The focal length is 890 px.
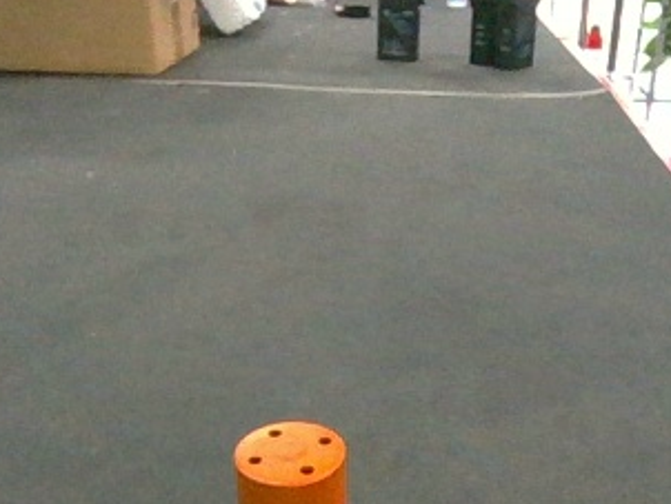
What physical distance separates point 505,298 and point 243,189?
0.362 meters

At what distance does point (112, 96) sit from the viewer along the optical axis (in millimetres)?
1367

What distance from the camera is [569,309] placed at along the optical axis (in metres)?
0.676

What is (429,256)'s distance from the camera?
78.5 cm

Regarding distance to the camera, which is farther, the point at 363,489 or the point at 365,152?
the point at 365,152

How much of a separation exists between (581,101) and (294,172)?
0.557 m

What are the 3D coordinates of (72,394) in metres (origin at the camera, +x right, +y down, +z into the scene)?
(-0.163, 0.089, 0.556)

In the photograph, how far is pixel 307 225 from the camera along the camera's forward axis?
85.8cm

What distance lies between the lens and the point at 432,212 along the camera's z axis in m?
0.896

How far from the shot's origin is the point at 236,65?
5.304 feet

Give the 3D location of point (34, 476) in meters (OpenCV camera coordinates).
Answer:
(-0.160, 0.120, 0.472)

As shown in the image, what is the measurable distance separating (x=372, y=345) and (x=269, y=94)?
82.8 centimetres

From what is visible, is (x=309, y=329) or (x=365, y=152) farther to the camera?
(x=365, y=152)

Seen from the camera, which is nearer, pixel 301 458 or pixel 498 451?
pixel 301 458

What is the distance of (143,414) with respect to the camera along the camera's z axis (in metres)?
0.532

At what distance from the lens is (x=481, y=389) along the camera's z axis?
559 mm

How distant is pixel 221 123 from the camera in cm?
121.4

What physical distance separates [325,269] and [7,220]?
32.0cm

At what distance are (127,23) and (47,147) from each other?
0.442 meters

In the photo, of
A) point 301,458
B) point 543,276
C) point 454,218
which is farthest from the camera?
point 454,218

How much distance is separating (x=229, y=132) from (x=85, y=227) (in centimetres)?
36.8

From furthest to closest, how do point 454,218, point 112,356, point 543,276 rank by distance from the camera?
point 454,218, point 543,276, point 112,356

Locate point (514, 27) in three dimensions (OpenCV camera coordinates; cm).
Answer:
(31.2, -38.7, 159.3)
